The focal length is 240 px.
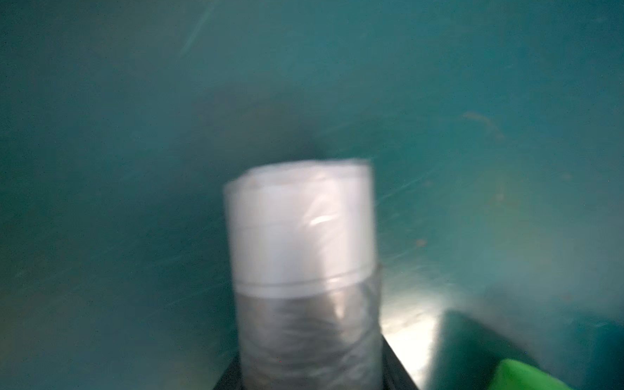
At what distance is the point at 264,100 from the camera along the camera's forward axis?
0.308 ft

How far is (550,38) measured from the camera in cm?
10.6

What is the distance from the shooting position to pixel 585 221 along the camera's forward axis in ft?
0.361

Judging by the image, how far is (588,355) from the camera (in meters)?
0.112

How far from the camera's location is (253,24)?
0.093m

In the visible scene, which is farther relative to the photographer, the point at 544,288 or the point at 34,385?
the point at 544,288

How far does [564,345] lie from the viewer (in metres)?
0.111

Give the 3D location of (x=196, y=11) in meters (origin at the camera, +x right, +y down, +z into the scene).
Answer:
(-0.044, -0.065, 0.091)

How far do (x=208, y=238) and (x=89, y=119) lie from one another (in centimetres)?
5.9

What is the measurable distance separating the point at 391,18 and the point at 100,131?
0.120 metres

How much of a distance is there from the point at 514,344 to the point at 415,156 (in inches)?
3.73

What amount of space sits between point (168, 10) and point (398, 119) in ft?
0.317

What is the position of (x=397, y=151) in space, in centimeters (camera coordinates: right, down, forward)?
(3.6, -1.7, 10.0)

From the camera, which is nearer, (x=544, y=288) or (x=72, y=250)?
(x=72, y=250)

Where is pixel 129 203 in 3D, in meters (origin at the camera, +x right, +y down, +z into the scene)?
(-0.069, 0.003, 0.089)

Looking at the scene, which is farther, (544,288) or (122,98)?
(544,288)

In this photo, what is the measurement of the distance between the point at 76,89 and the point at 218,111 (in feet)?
0.165

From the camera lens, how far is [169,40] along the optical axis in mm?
90

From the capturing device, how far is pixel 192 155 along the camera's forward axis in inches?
3.60

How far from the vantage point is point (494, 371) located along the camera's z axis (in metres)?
0.106

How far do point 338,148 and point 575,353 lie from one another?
147 mm
